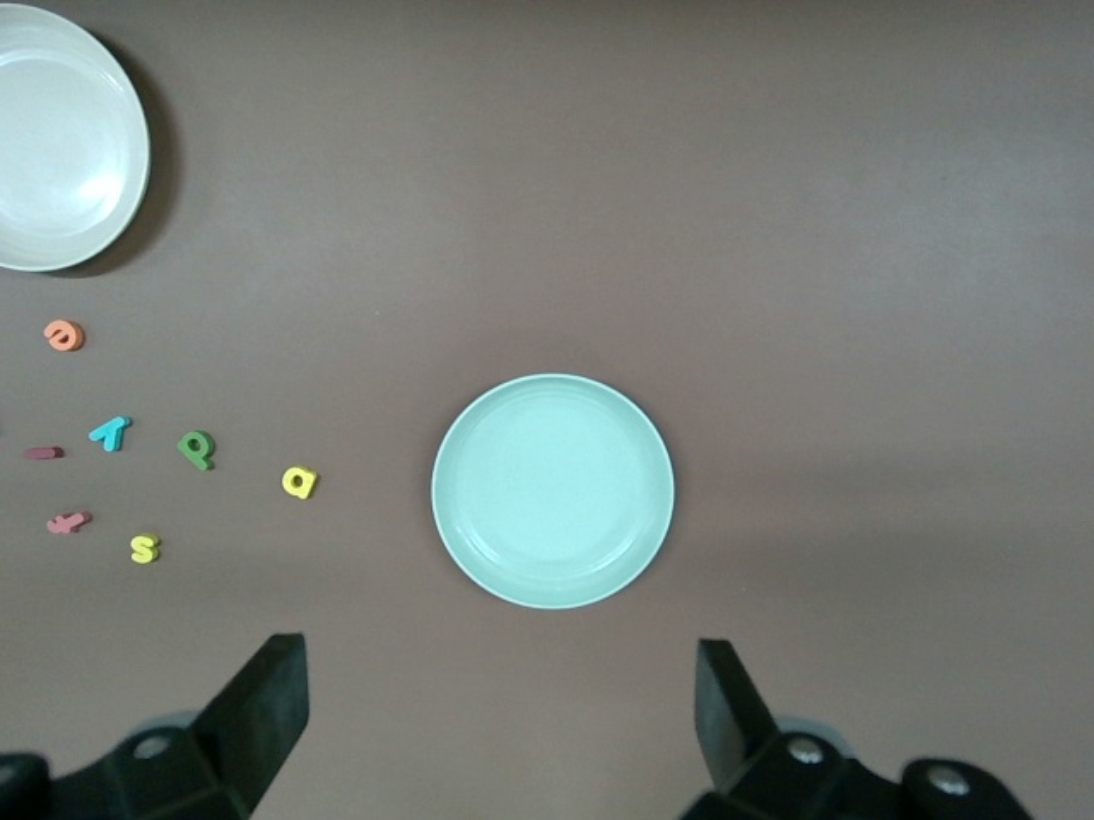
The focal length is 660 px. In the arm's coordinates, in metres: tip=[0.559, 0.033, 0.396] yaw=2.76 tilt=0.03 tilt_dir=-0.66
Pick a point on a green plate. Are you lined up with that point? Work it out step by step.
Green plate: at (552, 470)
Spot straight below the gripper: (549, 433)
Gap right in the image ≈ 0.002 m
Gap up in the image ≈ -0.032 m
Image right, in the arm's axes = (cos(yaw), sin(yaw)) = (cos(2.76), sin(2.76)) = (-0.928, 0.372)
Image up, in the arm's axes = (-sin(yaw), cos(yaw)) = (-0.372, -0.928)
Move = gap right * image right + gap up * image up = 0.002 * (-0.928, 0.372) + (-0.032) * (-0.372, -0.928) = (0.010, 0.030) m
Goal = tip + move = (0.559, 0.033) + (0.010, 0.030) = (0.569, 0.063) m
Distance to move = sqrt(0.010^2 + 0.030^2) = 0.032 m
Lined up (within 0.02 m)? 0.032 >= 0.02, so no
